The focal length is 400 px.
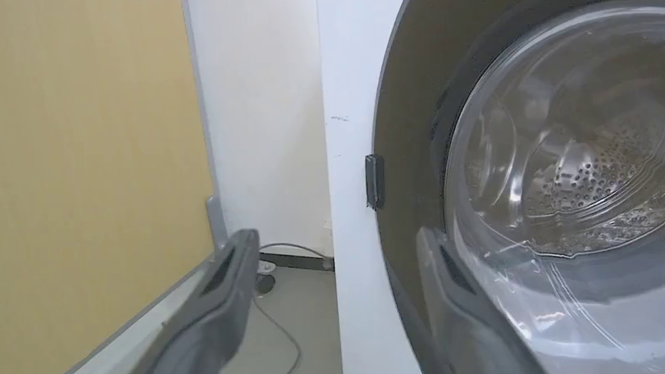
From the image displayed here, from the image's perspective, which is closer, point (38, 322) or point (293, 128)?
point (38, 322)

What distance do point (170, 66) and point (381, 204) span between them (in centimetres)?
77.3

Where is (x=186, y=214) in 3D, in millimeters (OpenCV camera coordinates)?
(-393, 75, 1090)

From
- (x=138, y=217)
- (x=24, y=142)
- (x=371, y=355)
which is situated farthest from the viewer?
(x=138, y=217)

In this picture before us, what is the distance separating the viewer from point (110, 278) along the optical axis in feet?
2.854

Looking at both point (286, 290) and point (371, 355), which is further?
point (286, 290)

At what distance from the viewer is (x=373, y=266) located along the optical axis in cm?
52.1

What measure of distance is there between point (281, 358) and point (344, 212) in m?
0.518

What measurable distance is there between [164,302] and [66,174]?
413 mm

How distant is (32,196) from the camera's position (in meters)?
0.710

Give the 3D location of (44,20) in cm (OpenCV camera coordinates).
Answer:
(-49.9, -28.9, 71.6)

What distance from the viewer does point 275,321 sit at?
100.1 centimetres

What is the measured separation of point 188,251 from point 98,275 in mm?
273

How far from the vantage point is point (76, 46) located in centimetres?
77.3

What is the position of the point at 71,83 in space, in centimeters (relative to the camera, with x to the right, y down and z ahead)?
(-48.7, -19.3, 76.9)

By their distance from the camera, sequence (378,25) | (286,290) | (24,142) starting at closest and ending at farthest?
1. (378,25)
2. (24,142)
3. (286,290)

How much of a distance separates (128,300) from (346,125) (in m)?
0.742

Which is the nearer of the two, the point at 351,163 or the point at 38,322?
the point at 351,163

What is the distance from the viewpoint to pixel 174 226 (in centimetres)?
104.4

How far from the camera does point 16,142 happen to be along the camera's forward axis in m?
0.682

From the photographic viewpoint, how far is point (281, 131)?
1107 mm

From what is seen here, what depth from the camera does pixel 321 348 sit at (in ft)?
2.903

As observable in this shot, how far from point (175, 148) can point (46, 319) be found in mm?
473
